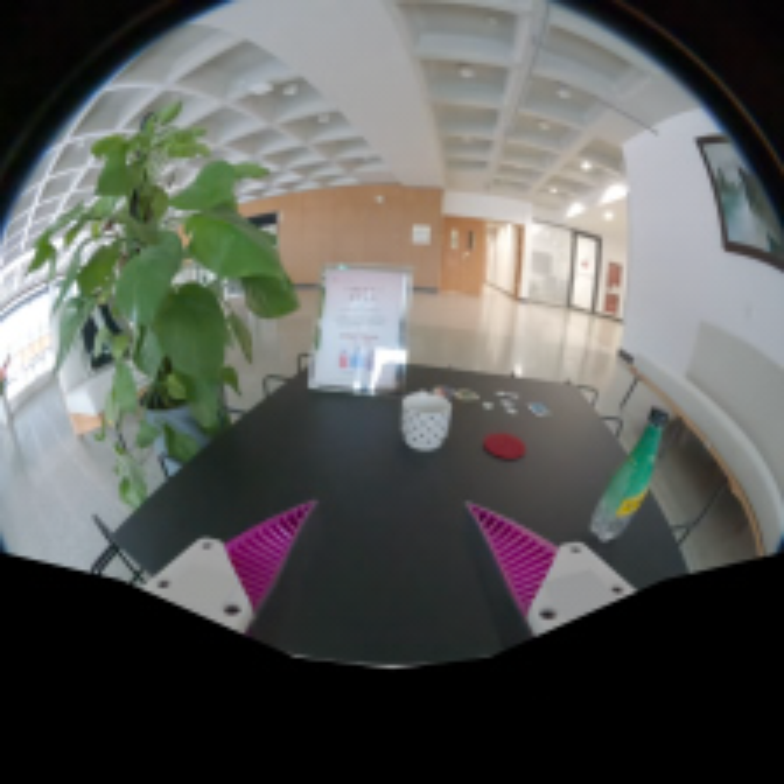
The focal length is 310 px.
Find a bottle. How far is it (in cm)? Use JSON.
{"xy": [631, 477], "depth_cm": 29.0}
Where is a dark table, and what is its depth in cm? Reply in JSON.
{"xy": [351, 526], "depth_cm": 37.9}
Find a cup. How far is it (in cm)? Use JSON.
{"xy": [425, 421], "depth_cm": 52.8}
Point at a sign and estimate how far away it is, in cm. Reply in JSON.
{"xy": [362, 327], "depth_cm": 76.2}
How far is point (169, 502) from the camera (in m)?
0.356
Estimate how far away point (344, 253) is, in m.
6.767
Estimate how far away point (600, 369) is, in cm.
266.2
